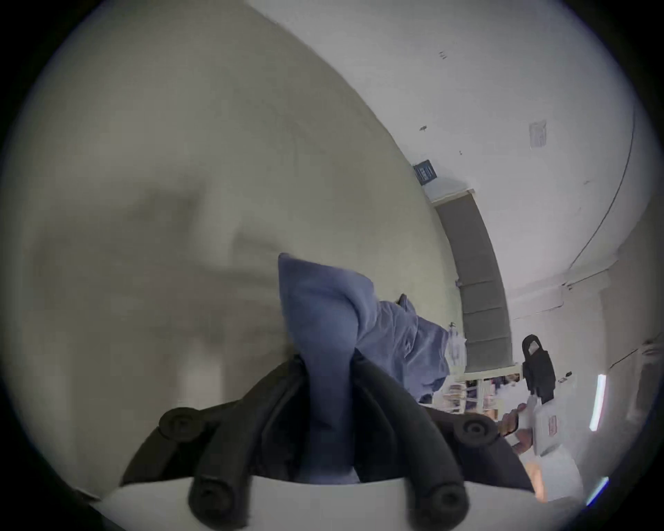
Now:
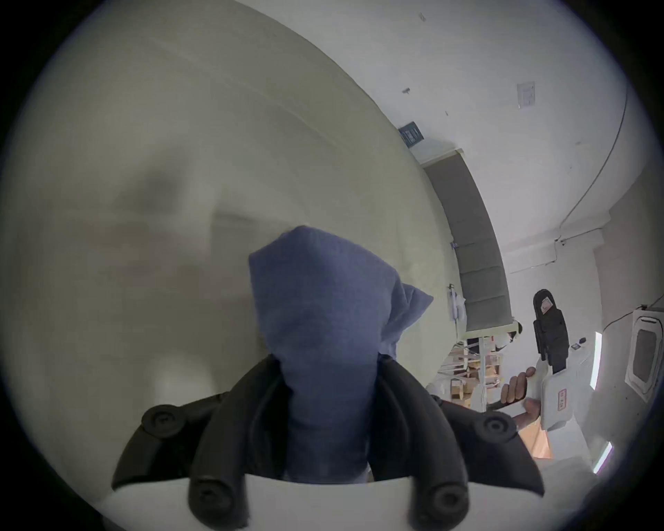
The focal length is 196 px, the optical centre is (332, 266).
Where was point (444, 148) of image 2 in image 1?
[457, 188]
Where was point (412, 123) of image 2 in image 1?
[427, 161]
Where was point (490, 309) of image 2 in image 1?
[490, 350]
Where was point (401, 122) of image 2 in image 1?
[416, 159]
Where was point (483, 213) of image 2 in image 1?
[491, 253]
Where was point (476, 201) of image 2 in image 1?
[484, 242]
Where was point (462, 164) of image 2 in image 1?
[472, 204]
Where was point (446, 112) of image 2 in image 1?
[460, 151]
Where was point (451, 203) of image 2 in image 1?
[459, 243]
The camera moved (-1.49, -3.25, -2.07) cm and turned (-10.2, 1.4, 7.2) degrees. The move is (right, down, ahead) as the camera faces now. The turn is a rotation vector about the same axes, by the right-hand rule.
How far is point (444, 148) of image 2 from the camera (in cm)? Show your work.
In image 1: (457, 188)
Lens distortion: too large to triangulate
Estimated depth: about 108.4 cm
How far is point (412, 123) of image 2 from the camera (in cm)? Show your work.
In image 1: (427, 161)
Lens distortion: too large to triangulate
Estimated depth: about 90.9 cm
